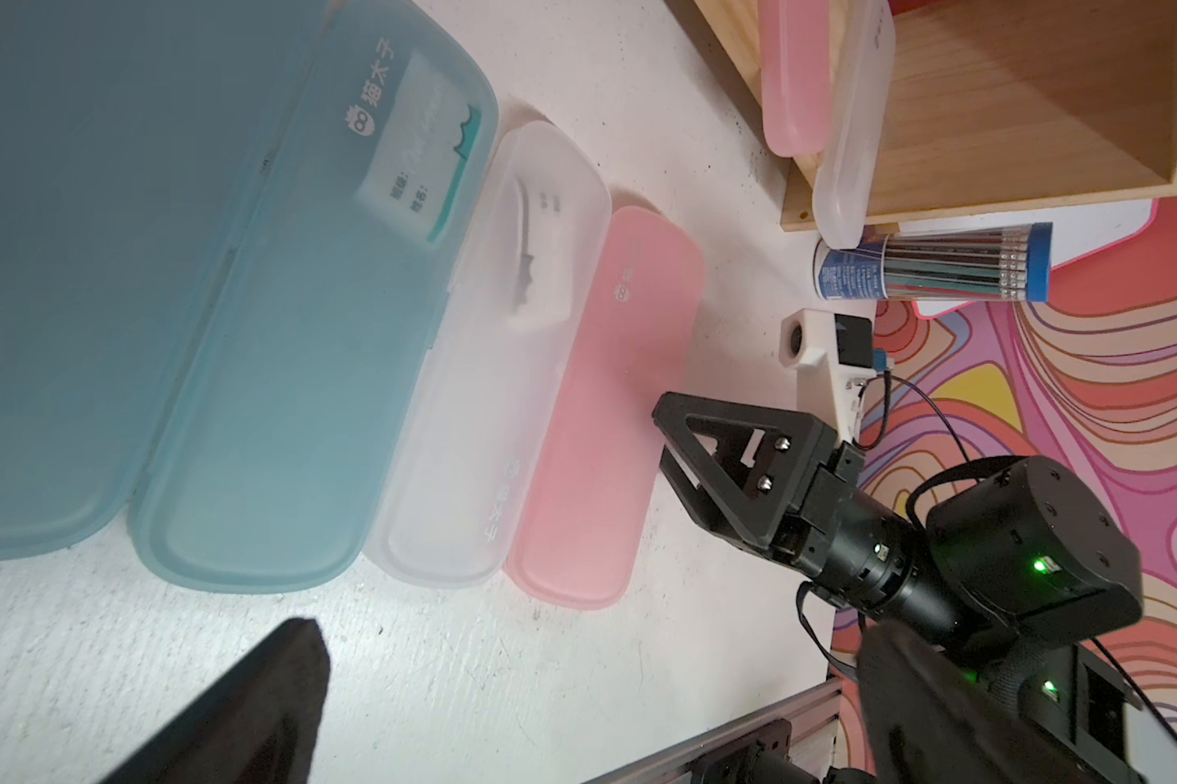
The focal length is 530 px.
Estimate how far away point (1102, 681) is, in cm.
25.0
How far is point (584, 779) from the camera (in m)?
0.342
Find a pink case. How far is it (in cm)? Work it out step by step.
Location: (595, 472)
Edges: (557, 604), (673, 225)
Apparent size = sqrt((673 - 557)**2 + (604 - 225)**2) = 396 px
Actual size ~ 23.2 cm
Distance from the camera = focal length * actual size / apparent size = 530 * 23.2 / 396 = 31.1 cm
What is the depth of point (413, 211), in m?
0.219
